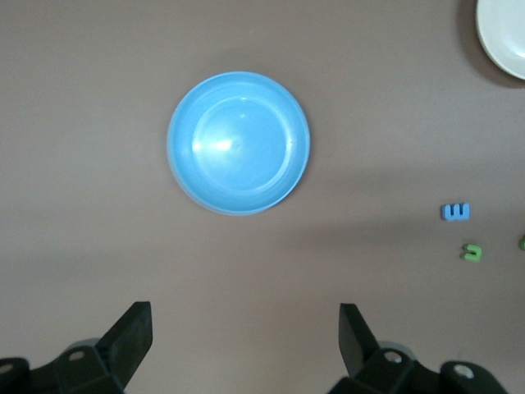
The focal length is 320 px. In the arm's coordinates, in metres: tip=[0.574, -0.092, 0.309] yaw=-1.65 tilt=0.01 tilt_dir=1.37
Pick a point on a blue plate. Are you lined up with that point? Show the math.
Blue plate: at (239, 135)
Where the gripper would land: (260, 222)
Gap right in the image ≈ -0.027 m
Gap up in the image ≈ 0.131 m
Image right, in the arm's axes = (cos(yaw), sin(yaw)) = (cos(-1.65), sin(-1.65)) = (-0.079, -0.997)
Image up, in the arm's axes = (-sin(yaw), cos(yaw)) = (0.997, -0.079)
Move = gap right · image right + gap up · image up = -0.027 · (-0.079, -0.997) + 0.131 · (0.997, -0.079) = (0.133, 0.017) m
New position = tip + move = (0.574, -0.092) + (0.133, 0.017) = (0.707, -0.075) m
Length of the move = √(0.133² + 0.017²) = 0.134 m
Lined up (within 0.02 m)? 0.134 ≥ 0.02, so no
